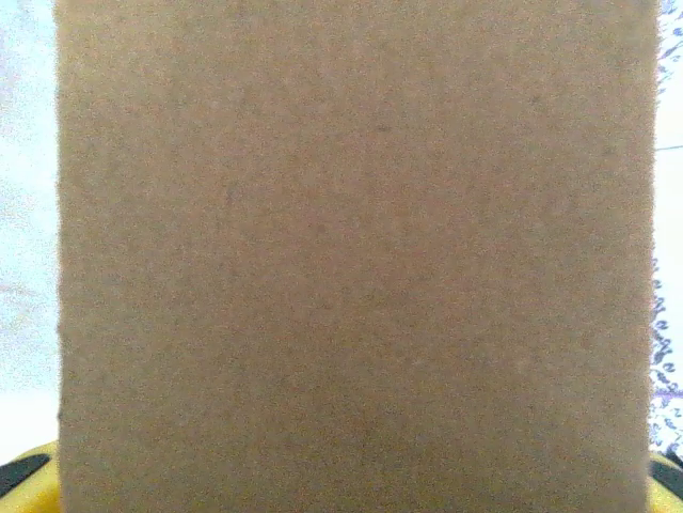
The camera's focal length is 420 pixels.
Question: How far is the spot at pixel x=22, y=263 from me, looking through this camera? Answer in centimetres.
Answer: Estimated at 16.2 cm.

Question: So how far is the spot at pixel x=678, y=412 from the spot at pixel x=40, y=434? Answer in centimetres.
Answer: Estimated: 71.2 cm.

Question: Is the spot at pixel x=18, y=275 farther from the camera than the spot at pixel x=658, y=251?
Answer: no

Question: Please compute the straight-line distance between the spot at pixel x=18, y=275 and the spot at pixel x=24, y=179. Answer in centimetres.
Answer: They're about 3.8 cm apart.

Question: How much is the distance from the spot at pixel x=43, y=270 to the spot at pixel x=658, y=251? Answer in centimetres.
Answer: Close to 75.2 cm.

Question: The spot at pixel x=40, y=434 and the spot at pixel x=678, y=412: which one is nearer to the camera?
Answer: The spot at pixel x=40, y=434 is nearer.

Question: The spot at pixel x=24, y=179 closer than 7.3 cm to the lens?
Answer: no

